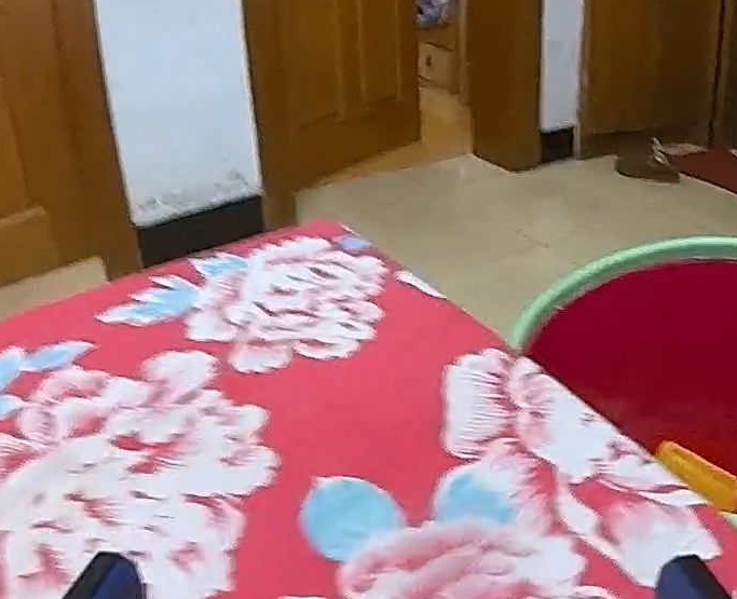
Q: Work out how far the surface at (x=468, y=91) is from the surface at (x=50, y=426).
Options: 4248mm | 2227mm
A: 2227mm
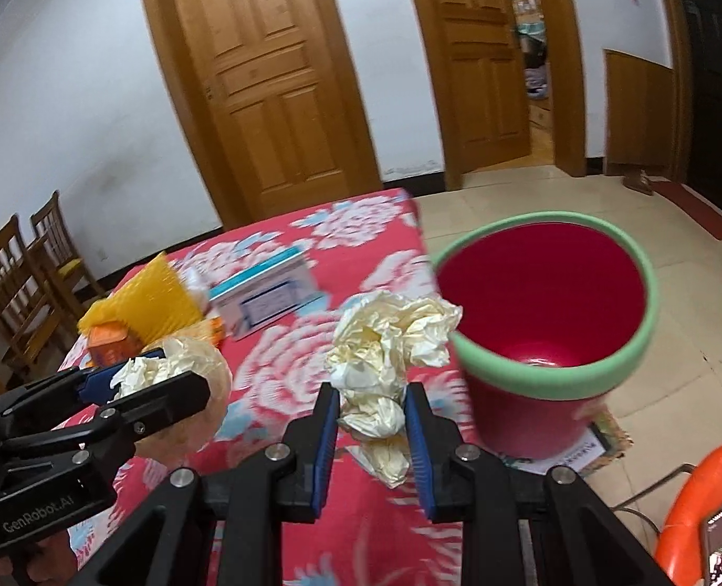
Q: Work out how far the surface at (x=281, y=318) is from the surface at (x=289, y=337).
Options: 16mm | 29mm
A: 29mm
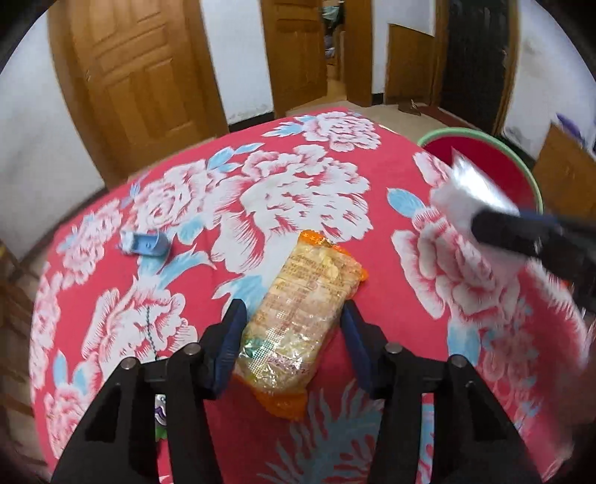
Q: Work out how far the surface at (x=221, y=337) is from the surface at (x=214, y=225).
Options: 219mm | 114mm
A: 114mm
